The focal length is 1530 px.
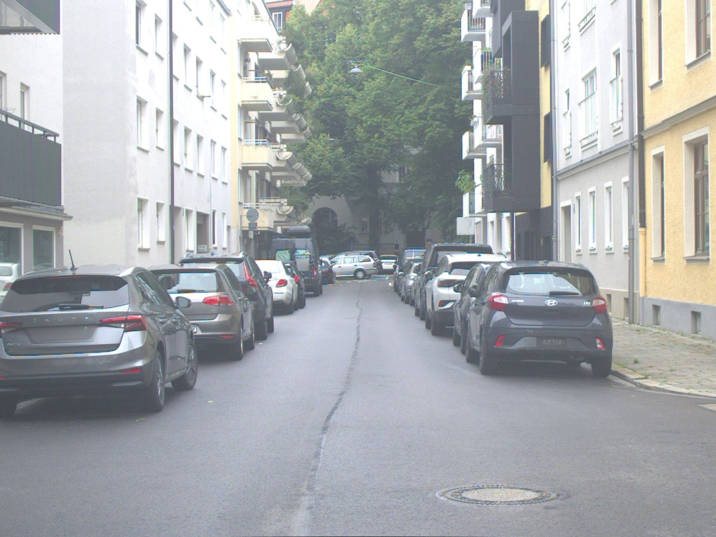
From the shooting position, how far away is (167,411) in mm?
15030

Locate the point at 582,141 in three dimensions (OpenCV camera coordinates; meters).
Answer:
(5.96, -3.36, 40.65)

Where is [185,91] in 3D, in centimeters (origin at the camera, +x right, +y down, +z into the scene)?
(-553, -562, 4906)

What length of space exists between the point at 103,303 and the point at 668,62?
17.7 meters

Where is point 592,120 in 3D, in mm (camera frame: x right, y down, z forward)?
(5910, -3705, 38675)

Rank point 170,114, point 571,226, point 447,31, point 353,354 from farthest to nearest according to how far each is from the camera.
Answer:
1. point 447,31
2. point 170,114
3. point 571,226
4. point 353,354

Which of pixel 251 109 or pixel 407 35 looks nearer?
pixel 251 109

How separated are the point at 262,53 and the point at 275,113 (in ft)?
22.3

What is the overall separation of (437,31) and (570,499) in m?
69.1

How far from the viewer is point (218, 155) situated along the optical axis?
190 feet

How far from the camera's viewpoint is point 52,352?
14.6m

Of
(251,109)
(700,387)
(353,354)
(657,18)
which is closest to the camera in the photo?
(700,387)

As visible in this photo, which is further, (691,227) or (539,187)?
(539,187)

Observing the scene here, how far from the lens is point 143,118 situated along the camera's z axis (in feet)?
137

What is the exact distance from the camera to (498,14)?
6150 centimetres

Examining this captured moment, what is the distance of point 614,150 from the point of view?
3575 cm

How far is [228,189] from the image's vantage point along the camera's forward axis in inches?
2351

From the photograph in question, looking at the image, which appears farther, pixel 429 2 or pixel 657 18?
pixel 429 2

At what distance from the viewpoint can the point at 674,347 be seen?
79.5ft

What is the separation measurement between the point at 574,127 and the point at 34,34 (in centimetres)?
2170

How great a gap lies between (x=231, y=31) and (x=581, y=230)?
24.4 m

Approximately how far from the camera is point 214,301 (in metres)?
22.3

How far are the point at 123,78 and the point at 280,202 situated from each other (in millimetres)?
38012
